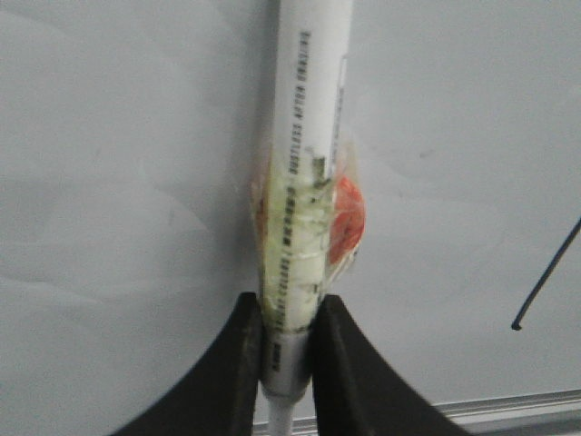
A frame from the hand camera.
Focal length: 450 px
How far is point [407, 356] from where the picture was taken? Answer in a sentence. That's 16.7 centimeters.
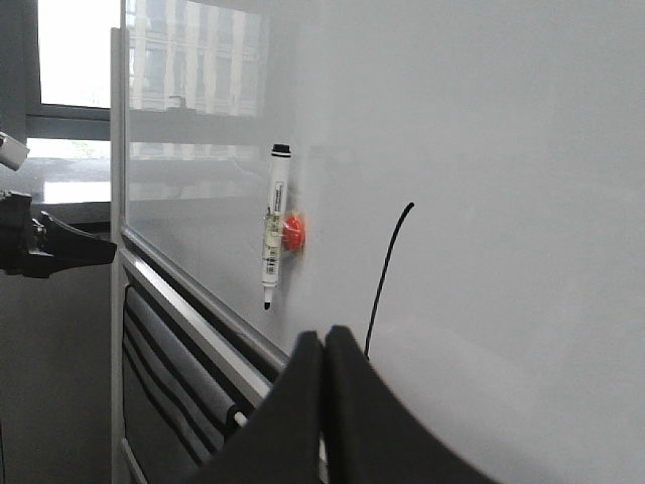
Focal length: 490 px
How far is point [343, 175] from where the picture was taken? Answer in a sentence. That's 35.2 centimeters.
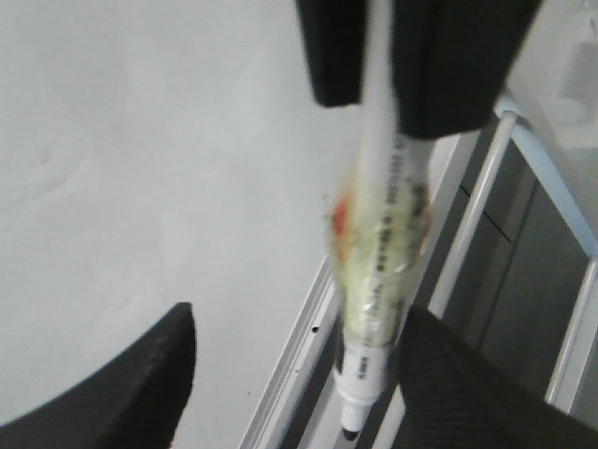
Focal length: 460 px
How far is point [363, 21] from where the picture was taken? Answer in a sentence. That's 7.7 centimeters.
